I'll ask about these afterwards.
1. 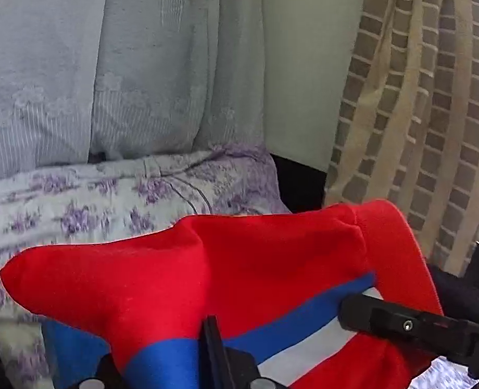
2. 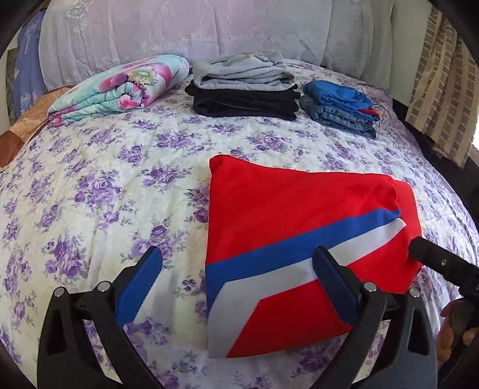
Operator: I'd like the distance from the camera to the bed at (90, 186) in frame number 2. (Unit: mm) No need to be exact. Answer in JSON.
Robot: {"answer_mm": 177}
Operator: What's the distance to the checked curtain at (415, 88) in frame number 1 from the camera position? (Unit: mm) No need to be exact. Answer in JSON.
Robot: {"answer_mm": 466}
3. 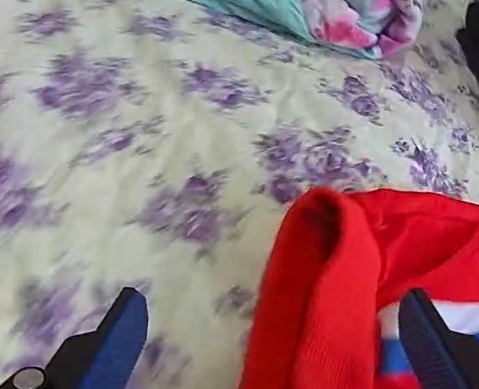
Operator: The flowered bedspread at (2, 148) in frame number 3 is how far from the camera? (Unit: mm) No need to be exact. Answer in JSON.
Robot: {"answer_mm": 213}
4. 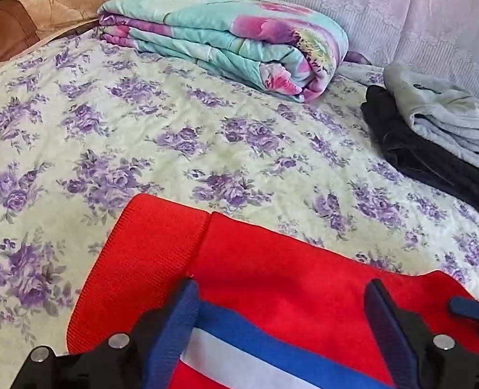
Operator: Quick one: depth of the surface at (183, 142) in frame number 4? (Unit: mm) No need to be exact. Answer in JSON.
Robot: {"answer_mm": 269}
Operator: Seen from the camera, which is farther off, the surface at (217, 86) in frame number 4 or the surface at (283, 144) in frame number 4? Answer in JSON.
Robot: {"answer": "surface at (217, 86) in frame number 4"}
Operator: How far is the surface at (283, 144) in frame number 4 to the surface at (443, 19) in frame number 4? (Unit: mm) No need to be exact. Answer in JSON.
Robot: {"answer_mm": 696}
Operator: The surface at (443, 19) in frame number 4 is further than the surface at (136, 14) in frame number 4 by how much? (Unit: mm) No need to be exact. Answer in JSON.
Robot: {"answer_mm": 111}
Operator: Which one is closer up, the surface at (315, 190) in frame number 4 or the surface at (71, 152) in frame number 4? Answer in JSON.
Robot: {"answer": "surface at (71, 152) in frame number 4"}
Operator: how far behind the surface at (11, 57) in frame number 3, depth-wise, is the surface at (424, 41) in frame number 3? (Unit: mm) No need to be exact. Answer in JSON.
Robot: {"answer_mm": 156}
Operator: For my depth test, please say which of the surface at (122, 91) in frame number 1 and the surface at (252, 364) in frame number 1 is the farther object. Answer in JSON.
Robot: {"answer": "surface at (122, 91) in frame number 1"}
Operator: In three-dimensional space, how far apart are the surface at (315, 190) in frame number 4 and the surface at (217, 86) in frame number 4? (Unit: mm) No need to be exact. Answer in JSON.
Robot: {"answer_mm": 215}
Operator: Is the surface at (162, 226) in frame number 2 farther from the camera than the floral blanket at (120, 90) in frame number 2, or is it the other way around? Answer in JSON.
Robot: {"answer": "floral blanket at (120, 90) in frame number 2"}
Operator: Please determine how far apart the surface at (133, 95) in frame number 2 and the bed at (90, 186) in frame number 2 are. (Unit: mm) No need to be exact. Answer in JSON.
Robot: {"answer_mm": 312}
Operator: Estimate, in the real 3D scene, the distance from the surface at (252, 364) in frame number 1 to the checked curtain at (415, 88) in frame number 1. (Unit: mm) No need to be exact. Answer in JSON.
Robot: {"answer_mm": 539}
